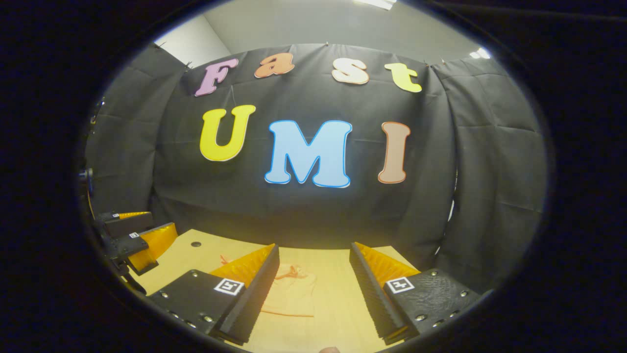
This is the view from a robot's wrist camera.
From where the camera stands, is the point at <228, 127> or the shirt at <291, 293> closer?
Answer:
the shirt at <291, 293>
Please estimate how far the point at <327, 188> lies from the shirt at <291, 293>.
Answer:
roughly 47.2 centimeters
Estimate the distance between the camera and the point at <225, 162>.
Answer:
That's 62.8 centimeters.
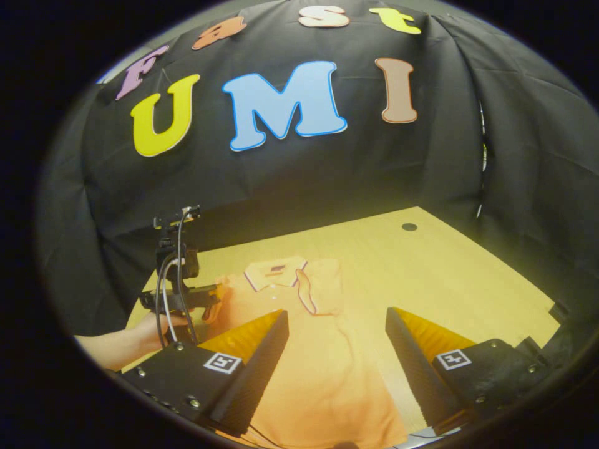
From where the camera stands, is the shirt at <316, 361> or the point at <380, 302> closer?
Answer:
the shirt at <316, 361>
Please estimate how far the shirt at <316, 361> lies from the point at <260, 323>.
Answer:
roughly 22.8 centimeters
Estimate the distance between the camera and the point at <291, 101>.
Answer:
That's 48.2 centimeters.
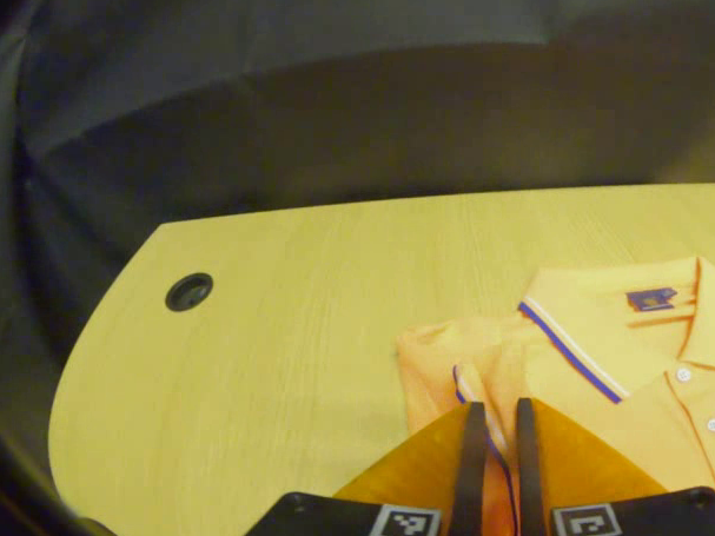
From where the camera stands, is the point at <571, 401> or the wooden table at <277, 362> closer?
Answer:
the point at <571, 401>
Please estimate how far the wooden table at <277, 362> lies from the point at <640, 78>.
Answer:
roughly 43.3 centimeters
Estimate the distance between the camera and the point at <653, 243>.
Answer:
That's 25.9 centimeters.
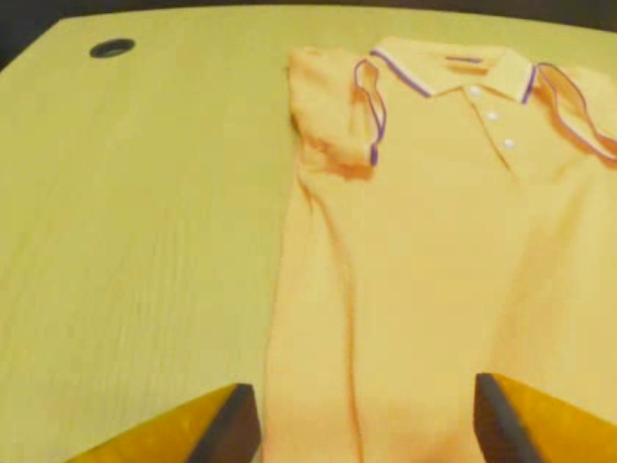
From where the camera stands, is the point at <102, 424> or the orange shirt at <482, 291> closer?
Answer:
the point at <102, 424>
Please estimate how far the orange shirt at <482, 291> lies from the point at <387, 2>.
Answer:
roughly 53.6 centimeters
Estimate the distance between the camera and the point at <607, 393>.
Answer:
That's 19.4 centimeters.
